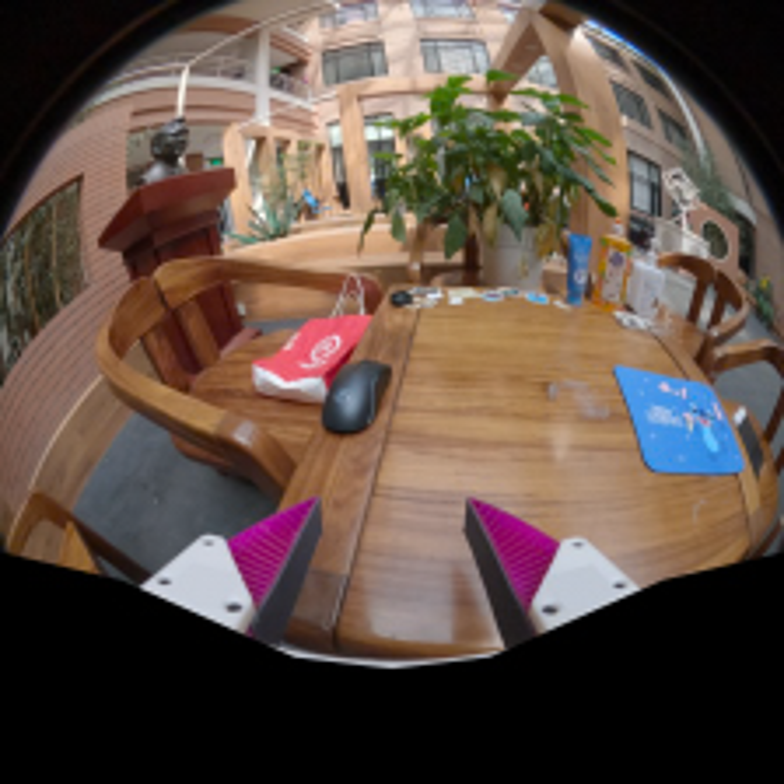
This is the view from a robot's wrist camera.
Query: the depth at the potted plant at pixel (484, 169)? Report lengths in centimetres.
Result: about 74.7cm
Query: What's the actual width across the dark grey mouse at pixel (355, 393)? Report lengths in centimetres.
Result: about 6.0cm
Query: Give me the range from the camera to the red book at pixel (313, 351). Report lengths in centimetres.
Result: about 74.5cm
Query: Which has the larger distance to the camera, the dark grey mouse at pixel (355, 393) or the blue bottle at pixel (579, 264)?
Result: the blue bottle
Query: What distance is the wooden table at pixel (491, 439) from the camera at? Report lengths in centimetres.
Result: about 30.8cm
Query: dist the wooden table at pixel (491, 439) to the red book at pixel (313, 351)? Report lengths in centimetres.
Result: about 55.2cm
